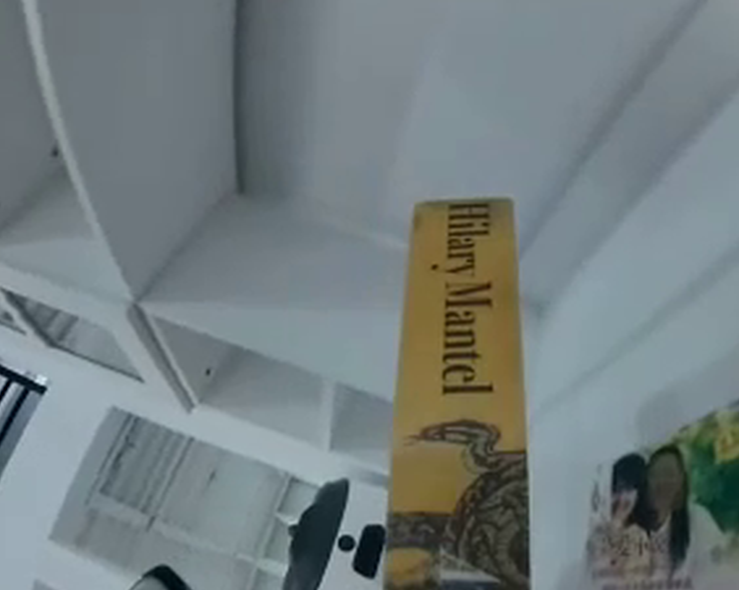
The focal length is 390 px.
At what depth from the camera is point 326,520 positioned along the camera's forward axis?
1106 millimetres

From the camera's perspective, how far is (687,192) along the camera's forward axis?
0.302 m

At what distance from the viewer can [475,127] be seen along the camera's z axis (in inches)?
18.15

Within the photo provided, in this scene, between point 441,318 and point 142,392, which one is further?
point 142,392

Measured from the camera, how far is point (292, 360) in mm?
471

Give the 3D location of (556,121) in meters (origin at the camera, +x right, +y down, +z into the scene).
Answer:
(0.192, -0.201, 0.414)

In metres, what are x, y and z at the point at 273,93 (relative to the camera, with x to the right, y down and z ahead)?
(-0.125, -0.259, 0.525)

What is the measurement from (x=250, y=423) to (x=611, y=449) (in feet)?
1.965

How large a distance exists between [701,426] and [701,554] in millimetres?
81

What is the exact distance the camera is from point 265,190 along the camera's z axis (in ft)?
2.108

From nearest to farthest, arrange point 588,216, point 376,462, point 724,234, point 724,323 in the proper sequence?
1. point 724,323
2. point 724,234
3. point 588,216
4. point 376,462

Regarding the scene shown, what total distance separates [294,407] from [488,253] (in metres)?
0.653

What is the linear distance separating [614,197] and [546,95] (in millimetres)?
137

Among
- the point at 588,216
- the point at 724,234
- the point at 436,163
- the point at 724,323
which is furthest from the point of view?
the point at 436,163

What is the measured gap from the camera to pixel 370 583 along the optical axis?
3.150 ft

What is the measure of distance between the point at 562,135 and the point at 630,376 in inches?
11.20

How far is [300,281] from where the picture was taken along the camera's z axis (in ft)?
1.773

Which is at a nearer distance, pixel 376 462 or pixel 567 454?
pixel 567 454

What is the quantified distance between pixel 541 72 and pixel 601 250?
0.211m

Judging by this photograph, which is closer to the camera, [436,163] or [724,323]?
[724,323]

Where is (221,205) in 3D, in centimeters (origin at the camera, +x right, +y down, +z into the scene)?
(-21.8, -13.7, 61.7)

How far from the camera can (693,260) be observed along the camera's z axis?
0.258m

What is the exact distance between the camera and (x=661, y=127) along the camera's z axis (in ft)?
1.140
